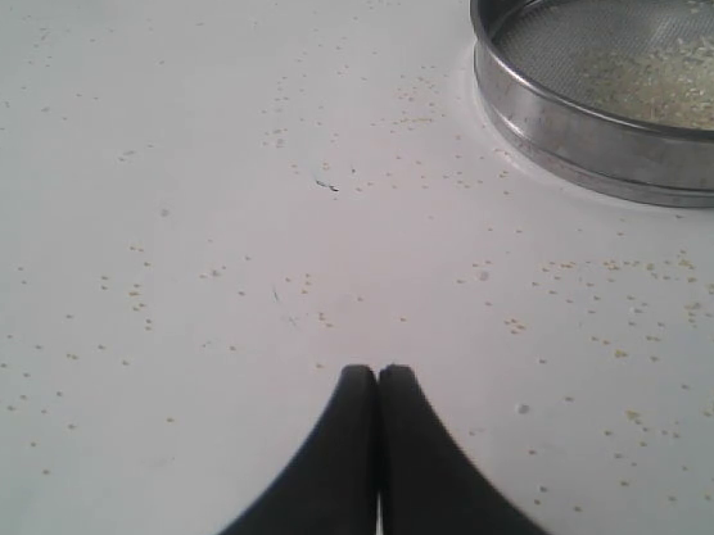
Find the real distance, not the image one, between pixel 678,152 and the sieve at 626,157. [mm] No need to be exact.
21 millimetres
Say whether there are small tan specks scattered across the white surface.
Yes, there are.
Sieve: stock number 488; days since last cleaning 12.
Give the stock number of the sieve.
488
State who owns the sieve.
The photo can't show that.
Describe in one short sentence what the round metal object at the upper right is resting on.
The round metal sieve is resting on a white surface.
